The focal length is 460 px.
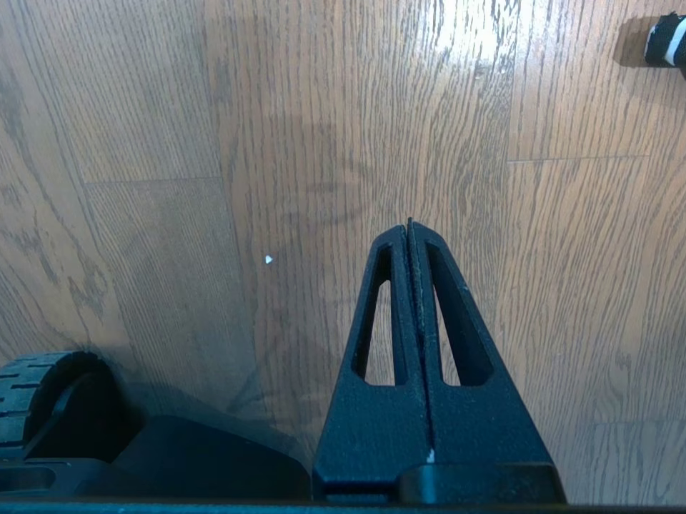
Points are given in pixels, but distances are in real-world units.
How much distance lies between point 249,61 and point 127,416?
41.4cm

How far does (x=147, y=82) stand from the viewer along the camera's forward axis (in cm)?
38.5

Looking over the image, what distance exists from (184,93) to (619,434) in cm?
58.4

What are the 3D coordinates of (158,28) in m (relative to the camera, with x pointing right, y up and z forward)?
(-0.145, 0.180, 0.368)

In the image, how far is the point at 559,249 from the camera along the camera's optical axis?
426 millimetres

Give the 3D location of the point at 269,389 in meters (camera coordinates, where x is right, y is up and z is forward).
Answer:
(-0.081, -0.144, 0.506)

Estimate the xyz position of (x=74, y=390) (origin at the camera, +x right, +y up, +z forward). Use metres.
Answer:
(-0.248, -0.124, 0.435)

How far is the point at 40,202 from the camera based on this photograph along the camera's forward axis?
0.434m

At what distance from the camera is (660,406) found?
0.496m

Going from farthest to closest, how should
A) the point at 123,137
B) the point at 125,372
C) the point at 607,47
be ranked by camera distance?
1. the point at 125,372
2. the point at 123,137
3. the point at 607,47

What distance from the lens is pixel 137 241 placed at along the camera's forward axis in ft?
1.458

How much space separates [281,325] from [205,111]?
215 mm

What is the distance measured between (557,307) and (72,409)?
1.544ft

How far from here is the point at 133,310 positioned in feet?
1.563

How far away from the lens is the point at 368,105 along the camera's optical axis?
382mm

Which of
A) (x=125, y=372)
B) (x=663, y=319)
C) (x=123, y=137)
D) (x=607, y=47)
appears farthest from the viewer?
(x=125, y=372)

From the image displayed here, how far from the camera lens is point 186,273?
1.492 ft

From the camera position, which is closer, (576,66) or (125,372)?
(576,66)

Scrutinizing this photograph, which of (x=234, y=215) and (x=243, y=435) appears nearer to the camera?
(x=234, y=215)

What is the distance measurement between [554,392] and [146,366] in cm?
44.6

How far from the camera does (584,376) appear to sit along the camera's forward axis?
1.586 feet

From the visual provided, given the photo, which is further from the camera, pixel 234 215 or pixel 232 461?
pixel 232 461

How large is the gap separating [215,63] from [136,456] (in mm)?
356
